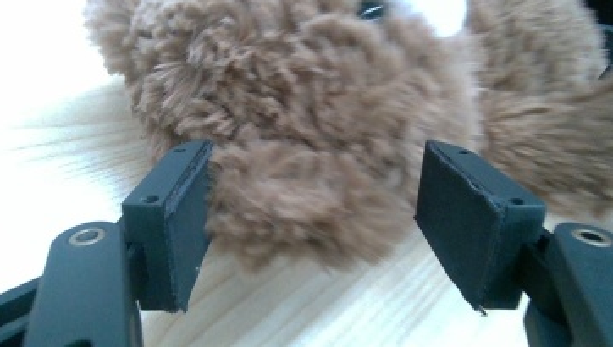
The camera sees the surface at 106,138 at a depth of 17cm.
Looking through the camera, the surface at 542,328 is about 7cm away.
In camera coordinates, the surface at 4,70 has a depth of 16cm.
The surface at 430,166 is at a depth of 10cm.
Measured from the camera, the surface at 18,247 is 13cm away.
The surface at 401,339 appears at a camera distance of 18cm.
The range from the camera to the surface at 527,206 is 7cm.
